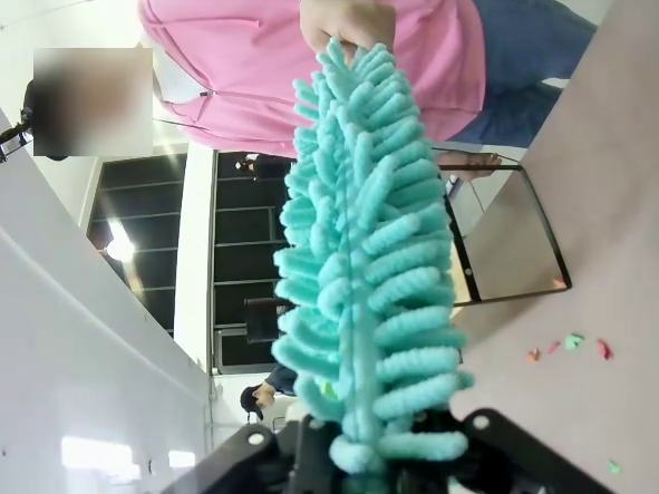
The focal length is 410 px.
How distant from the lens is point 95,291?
8.772 feet

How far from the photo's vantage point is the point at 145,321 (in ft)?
11.851

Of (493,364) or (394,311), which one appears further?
(493,364)

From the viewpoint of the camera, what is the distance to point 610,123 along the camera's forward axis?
36.2 cm

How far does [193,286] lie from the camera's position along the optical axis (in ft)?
19.352

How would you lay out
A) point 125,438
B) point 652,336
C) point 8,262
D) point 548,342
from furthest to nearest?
point 125,438 > point 8,262 > point 548,342 > point 652,336

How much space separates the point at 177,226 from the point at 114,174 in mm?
1433

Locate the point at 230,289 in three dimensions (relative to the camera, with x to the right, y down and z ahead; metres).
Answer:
(-1.586, 0.675, 6.327)

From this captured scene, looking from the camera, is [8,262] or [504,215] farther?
[8,262]

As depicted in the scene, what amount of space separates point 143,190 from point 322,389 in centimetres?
661.7

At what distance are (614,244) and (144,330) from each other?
389.7 cm

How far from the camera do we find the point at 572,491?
66mm

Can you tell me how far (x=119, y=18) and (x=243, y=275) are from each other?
4.348 metres

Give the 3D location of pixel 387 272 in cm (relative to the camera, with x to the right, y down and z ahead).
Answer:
(1.7, 0.7, 11.5)

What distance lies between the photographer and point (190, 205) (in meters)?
6.071

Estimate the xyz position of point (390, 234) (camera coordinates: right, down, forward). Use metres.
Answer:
(0.018, -0.004, 0.119)

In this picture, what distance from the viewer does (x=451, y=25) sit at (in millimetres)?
544

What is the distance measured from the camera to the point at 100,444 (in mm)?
2353

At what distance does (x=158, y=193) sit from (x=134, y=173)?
54.5cm

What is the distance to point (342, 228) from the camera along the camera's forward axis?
126 millimetres

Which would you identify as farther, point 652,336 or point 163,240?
point 163,240

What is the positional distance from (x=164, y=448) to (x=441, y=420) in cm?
431.5

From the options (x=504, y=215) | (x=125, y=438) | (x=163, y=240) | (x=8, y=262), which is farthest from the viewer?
(x=163, y=240)
